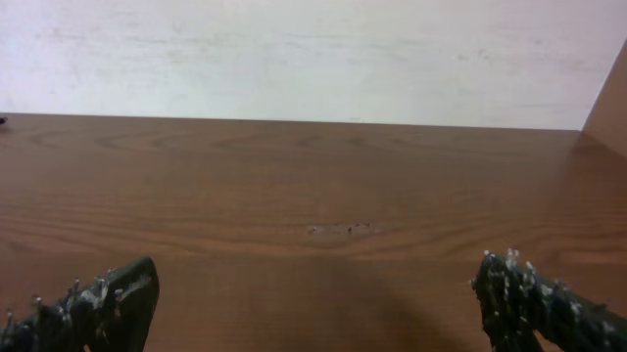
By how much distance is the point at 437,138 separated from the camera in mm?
576

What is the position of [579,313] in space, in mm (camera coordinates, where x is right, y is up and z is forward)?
(54, -28, 63)

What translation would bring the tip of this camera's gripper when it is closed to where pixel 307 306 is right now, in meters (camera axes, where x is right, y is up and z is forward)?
(-0.003, -0.080, 0.181)

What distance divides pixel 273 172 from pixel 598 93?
0.633 meters

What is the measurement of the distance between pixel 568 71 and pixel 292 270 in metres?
0.626

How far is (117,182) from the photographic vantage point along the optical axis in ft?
1.396

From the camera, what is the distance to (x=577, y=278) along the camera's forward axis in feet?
1.022

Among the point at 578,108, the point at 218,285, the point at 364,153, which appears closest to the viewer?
the point at 218,285

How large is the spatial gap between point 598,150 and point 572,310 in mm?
680

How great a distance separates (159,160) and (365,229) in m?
0.323

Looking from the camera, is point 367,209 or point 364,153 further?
point 364,153

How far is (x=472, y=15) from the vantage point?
1.729 ft

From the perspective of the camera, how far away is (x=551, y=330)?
67 millimetres

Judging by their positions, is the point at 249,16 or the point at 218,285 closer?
the point at 218,285

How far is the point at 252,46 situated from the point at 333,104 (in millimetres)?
177

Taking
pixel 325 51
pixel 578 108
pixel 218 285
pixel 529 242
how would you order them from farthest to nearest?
pixel 578 108, pixel 325 51, pixel 529 242, pixel 218 285

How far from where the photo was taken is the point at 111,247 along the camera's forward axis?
1.066ft

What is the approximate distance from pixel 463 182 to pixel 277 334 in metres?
0.341

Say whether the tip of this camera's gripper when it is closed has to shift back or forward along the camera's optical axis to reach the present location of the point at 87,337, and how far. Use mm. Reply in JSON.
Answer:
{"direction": "back", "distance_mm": 29}

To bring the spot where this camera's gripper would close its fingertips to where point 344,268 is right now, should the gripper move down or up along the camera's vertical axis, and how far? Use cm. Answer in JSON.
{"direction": "down", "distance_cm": 5.8}

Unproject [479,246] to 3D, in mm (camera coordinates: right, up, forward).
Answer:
(184, -79, 344)

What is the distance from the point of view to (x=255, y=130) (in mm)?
575

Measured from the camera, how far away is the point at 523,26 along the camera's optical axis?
537 mm

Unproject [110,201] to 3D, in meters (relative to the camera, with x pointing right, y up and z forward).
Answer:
(-0.247, -0.034, 0.388)

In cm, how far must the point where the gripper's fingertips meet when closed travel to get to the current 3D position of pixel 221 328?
19.8

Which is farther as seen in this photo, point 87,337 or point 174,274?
point 174,274

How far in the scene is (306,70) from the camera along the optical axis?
0.568 m
